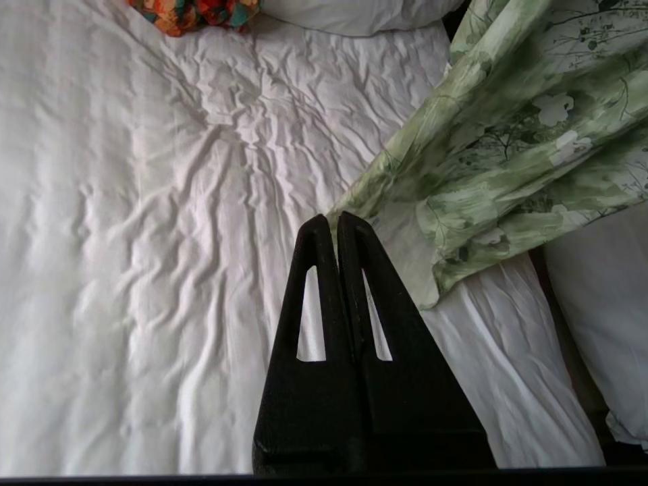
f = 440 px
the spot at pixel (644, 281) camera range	1.23 metres
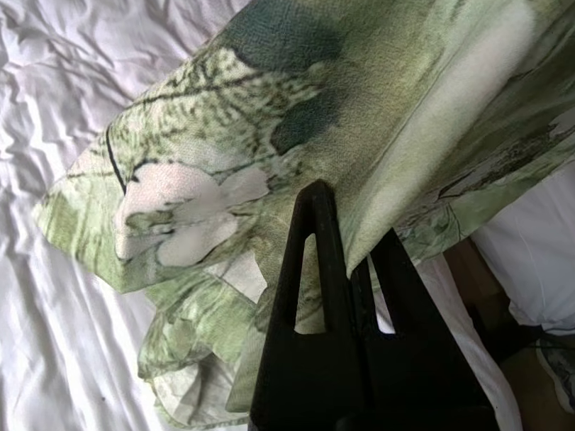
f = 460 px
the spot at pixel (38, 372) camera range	0.48 metres
